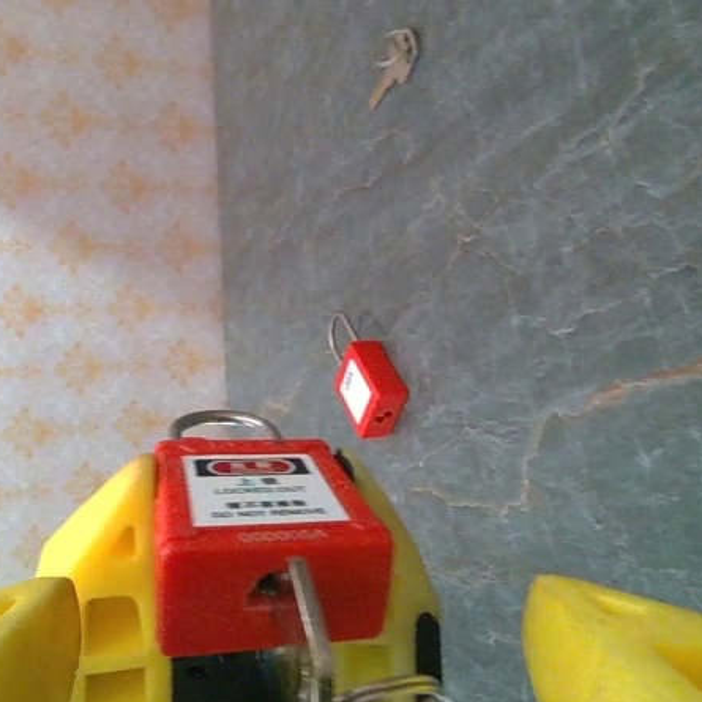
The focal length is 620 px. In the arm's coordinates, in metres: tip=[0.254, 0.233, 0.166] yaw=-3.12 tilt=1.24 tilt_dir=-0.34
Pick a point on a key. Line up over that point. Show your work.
Key: pixel (308, 639)
Going straight down, the gripper lands at: (305, 604)
Gap right in the image ≈ 0.001 m
Gap up in the image ≈ -0.005 m
Image right, in the arm's axes = (cos(yaw), sin(yaw)) = (cos(-3.12), sin(-3.12)) = (-1.000, -0.022)
Image up, in the arm's axes = (-sin(yaw), cos(yaw)) = (0.022, -1.000)
Move = gap right × image right + gap up × image up = 0.001 × (-1.000, -0.022) + (-0.005) × (0.022, -1.000) = (-0.001, 0.005) m
Target = tip + move = (0.254, 0.233) + (-0.001, 0.005) = (0.253, 0.238) m
Length of the move = √((-0.001)² + 0.005²) = 0.005 m
Lined up to begin with (within 0.02 m)? 0.005 < 0.02, so yes
